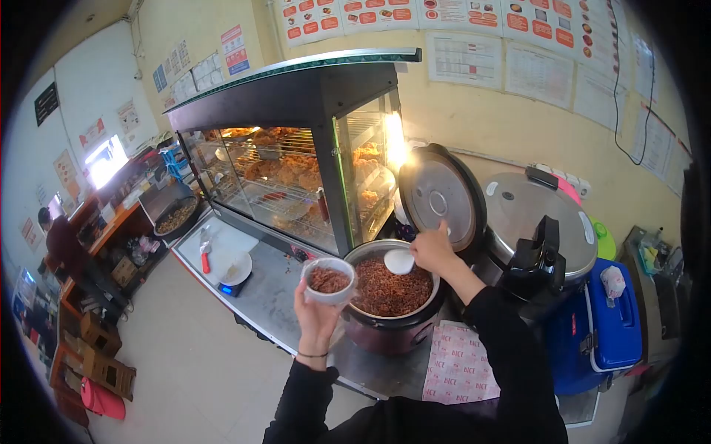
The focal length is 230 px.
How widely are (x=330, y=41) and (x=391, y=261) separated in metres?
0.942

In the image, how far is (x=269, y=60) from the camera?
89.7 centimetres

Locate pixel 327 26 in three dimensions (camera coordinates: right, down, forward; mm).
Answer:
(-102, -850, 731)

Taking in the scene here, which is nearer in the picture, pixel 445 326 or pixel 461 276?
pixel 461 276

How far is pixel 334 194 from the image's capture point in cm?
48.5

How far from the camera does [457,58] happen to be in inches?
24.91

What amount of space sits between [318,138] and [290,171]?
0.295m

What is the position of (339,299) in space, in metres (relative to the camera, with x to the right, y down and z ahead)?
(-0.019, 0.140, 0.385)

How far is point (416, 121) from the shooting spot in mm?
901

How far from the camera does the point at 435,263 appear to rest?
0.380 m

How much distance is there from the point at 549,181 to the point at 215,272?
1194 millimetres

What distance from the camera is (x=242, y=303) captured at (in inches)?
27.21

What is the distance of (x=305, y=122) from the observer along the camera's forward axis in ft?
1.279

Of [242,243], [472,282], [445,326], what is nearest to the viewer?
[472,282]

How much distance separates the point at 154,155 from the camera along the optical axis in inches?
71.53

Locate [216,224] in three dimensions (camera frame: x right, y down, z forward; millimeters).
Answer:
(-695, 20, 1038)

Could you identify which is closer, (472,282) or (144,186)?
(472,282)

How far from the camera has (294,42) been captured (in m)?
0.826

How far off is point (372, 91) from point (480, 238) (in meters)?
0.407

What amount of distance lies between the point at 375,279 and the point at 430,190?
0.809 ft

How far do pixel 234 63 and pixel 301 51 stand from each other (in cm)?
41.7

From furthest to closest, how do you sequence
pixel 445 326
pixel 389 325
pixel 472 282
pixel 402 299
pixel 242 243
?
1. pixel 242 243
2. pixel 445 326
3. pixel 402 299
4. pixel 389 325
5. pixel 472 282
